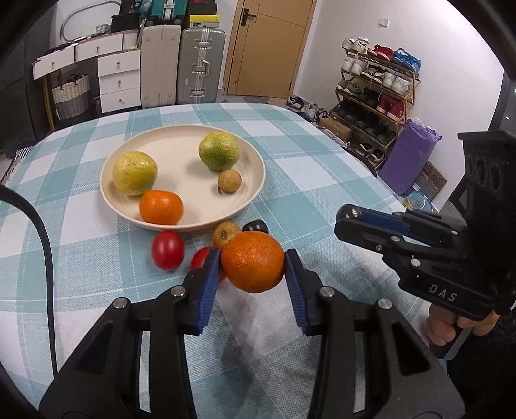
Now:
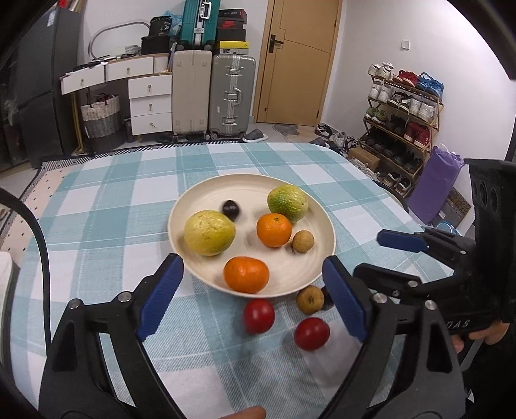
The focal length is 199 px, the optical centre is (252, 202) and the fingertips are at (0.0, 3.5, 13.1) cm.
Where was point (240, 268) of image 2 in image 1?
[152, 200]
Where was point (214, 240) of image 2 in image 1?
[133, 175]
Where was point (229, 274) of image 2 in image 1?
[142, 206]
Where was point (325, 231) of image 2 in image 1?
[257, 174]
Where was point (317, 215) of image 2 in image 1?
[252, 160]
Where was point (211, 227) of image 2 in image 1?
[131, 163]
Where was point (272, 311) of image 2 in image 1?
[180, 244]
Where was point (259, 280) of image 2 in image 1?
[170, 212]
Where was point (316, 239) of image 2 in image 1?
[247, 182]
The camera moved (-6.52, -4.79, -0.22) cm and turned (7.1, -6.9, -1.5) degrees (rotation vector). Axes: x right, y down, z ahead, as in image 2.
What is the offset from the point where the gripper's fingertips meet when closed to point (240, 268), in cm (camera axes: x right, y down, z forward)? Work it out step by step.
Same point in image 1: (152, 200)
Lens distortion: too large to triangulate
Depth by eye ≈ 18.6 cm
Right of the camera ≈ -1.2 cm
Down from the camera ≈ 6.5 cm
From the fingertips = (right, down, depth) − fingertips = (-1.2, 6.5, 18.6) − (0.0, 3.5, 13.1) = (-1.2, 3.0, 5.5) cm
Between the fingers? no
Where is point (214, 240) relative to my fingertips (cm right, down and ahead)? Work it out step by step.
Same point in image 1: (133, 175)
Lens distortion: too large to triangulate
Depth by eye ≈ 20.7 cm
Right of the camera ≈ -4.1 cm
Down from the camera ≈ 4.1 cm
From the fingertips = (right, down, depth) − fingertips = (-4.1, 4.1, 20.7) − (0.0, 3.5, 13.1) = (-4.1, 0.6, 7.6) cm
Between the fingers? no
